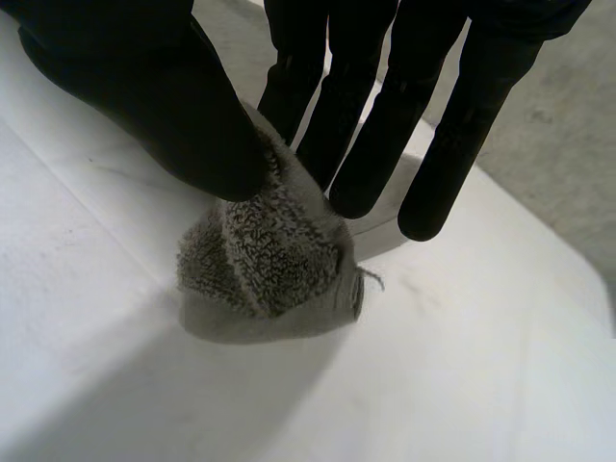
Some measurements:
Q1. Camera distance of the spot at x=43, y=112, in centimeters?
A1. 23.3

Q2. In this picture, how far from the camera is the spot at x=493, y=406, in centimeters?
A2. 25.8

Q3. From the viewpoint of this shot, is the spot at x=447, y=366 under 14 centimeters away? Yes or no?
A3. No.

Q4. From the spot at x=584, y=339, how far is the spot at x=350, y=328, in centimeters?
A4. 30.7

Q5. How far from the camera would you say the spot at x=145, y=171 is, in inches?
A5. 9.6

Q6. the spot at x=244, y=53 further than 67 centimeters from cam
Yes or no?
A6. No.

